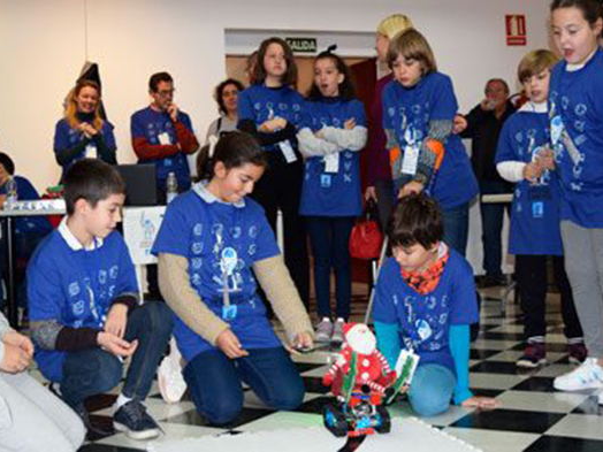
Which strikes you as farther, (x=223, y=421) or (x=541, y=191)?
(x=541, y=191)

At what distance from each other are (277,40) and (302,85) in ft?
15.4

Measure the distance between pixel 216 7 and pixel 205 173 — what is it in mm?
4227

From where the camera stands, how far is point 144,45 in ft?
22.5

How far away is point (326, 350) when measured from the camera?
400 cm

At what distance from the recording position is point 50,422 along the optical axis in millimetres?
2051

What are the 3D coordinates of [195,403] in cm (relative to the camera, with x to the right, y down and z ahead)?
(-33, 55, 279)

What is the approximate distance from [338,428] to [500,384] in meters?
1.02

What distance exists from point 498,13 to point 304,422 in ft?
19.6

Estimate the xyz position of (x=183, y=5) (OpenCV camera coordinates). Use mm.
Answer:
(-918, -1720, 6965)

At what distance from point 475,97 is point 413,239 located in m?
5.32

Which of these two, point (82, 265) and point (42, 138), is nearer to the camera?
point (82, 265)

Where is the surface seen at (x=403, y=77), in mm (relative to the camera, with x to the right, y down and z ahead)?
(400, -584, 3531)

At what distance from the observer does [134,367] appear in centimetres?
264

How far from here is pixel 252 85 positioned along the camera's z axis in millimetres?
4567

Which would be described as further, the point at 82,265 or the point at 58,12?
the point at 58,12

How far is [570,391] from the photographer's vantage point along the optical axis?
9.75 feet

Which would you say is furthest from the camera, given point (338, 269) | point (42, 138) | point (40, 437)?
point (42, 138)

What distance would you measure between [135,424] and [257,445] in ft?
1.39

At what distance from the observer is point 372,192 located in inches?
181

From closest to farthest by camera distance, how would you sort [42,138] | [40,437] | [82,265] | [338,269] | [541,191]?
[40,437]
[82,265]
[541,191]
[338,269]
[42,138]

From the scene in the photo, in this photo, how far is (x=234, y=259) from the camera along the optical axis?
9.65 ft

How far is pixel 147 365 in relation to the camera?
8.67ft
